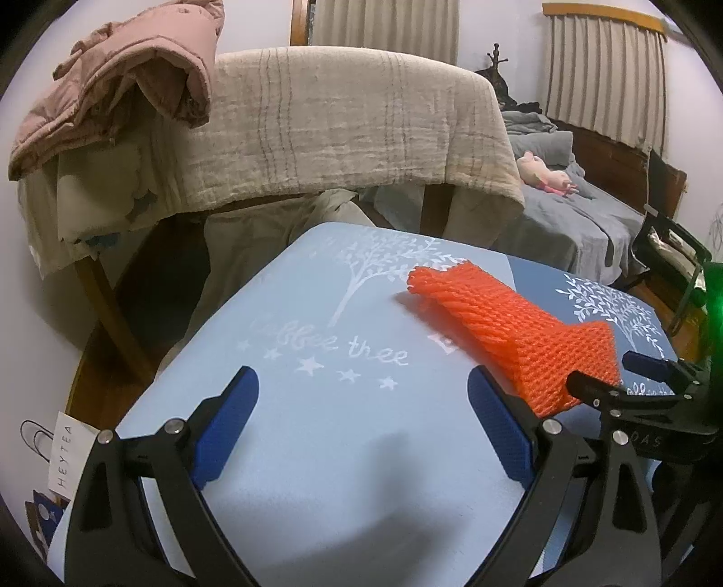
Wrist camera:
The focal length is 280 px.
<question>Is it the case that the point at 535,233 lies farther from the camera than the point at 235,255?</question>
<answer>No.</answer>
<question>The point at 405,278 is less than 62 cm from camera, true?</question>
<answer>Yes.</answer>
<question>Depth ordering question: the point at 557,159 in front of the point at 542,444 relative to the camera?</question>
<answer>No.</answer>
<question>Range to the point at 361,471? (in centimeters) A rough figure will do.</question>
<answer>Approx. 14 cm.</answer>
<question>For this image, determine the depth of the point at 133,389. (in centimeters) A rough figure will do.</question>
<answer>Approx. 60 cm.</answer>
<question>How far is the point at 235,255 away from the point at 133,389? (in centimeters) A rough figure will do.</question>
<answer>Approx. 89 cm.</answer>
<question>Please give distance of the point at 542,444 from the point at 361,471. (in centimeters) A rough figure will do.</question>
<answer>Approx. 11 cm.</answer>
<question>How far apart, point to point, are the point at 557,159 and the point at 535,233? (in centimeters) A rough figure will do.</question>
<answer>Approx. 95 cm.</answer>
